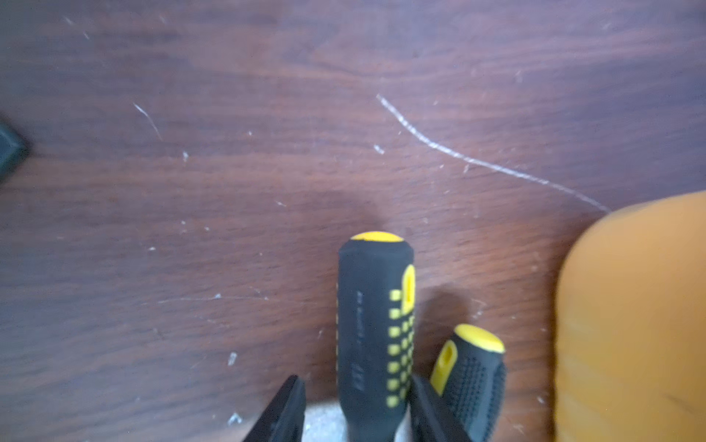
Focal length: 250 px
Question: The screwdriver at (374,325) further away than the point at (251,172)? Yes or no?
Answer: no

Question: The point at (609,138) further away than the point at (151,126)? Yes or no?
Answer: yes

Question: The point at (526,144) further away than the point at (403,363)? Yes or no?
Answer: yes

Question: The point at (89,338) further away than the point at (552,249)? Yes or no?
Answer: no

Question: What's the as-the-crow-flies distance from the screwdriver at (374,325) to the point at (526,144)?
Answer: approx. 4.1 inches

